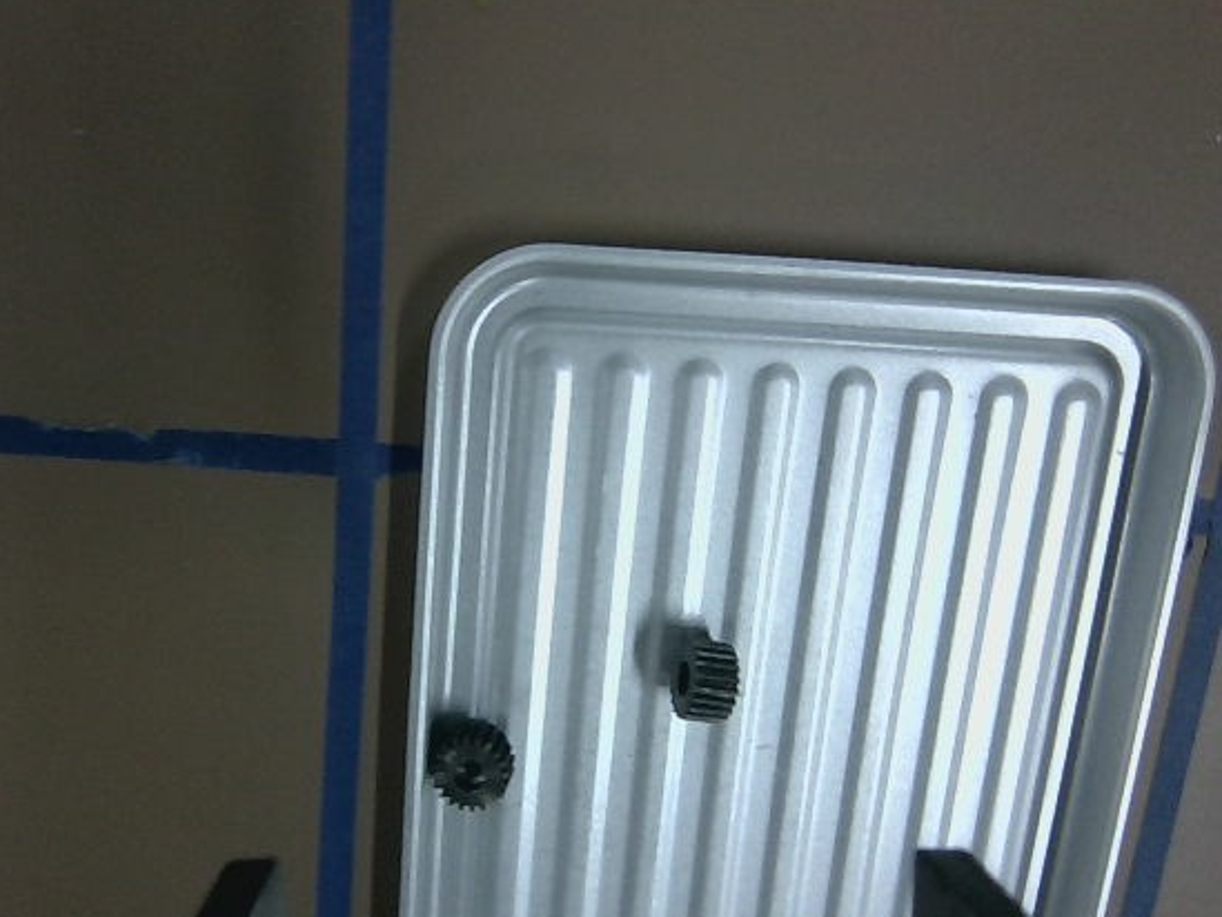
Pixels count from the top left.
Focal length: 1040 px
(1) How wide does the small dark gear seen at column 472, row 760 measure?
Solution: My estimate is 23mm.
